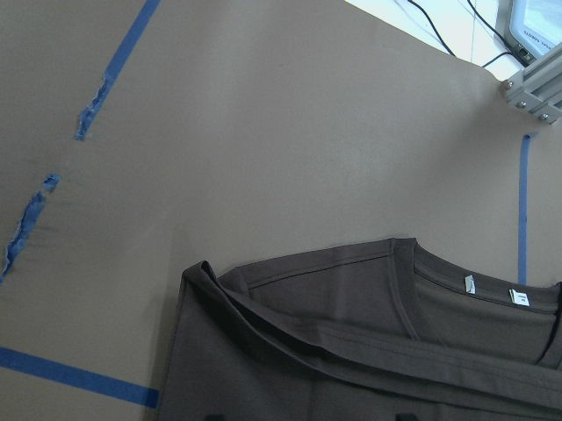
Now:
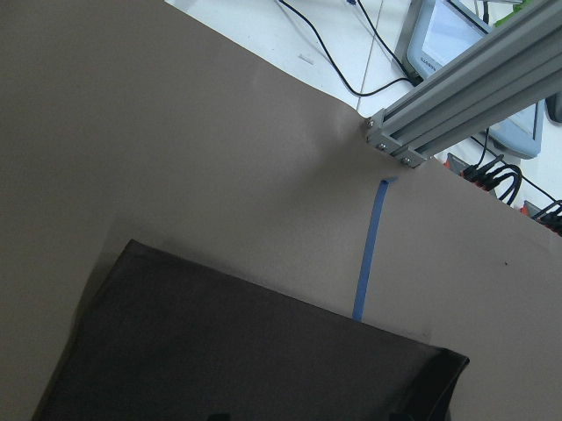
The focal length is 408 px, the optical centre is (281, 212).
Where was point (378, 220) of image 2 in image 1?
[527, 171]
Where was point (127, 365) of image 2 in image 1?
[354, 285]
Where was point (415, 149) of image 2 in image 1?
[554, 104]
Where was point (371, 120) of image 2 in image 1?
[508, 82]
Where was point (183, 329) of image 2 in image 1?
[390, 259]
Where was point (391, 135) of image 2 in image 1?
[532, 92]
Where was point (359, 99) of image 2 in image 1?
hidden
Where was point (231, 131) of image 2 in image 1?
[396, 96]
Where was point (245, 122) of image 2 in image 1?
[406, 89]
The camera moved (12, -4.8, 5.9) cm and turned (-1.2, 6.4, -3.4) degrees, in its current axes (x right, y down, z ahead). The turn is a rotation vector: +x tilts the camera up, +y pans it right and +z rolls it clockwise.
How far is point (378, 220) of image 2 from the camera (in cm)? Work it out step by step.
In image 1: (527, 171)
Lens distortion: small
Without the rotation = (527, 171) rotated by (1.2, -6.4, 3.4) degrees = (471, 178)
Disparity in x = 471 − 378 = 93 px
Pixels from centre = 471 − 281 = 190 px
Depth = (focal length × move right − pixels from centre × move ahead) / disparity = (408 × 12 − 190 × 5.9) / 93 = (4896 − 1121) / 93 = 3775 / 93 = 40.6 cm
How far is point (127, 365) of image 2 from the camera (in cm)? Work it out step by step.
In image 1: (354, 285)
Lens distortion: small
Without the rotation = (354, 285) rotated by (1.2, -6.4, 3.4) degrees = (303, 278)
Disparity in x = 303 − 127 = 176 px
Pixels from centre = 303 − 281 = 22 px
Depth = (focal length × move right − pixels from centre × move ahead) / disparity = (408 × 12 − 22 × 5.9) / 176 = (4896 − 129.8) / 176 = 4766.2 / 176 = 27.1 cm
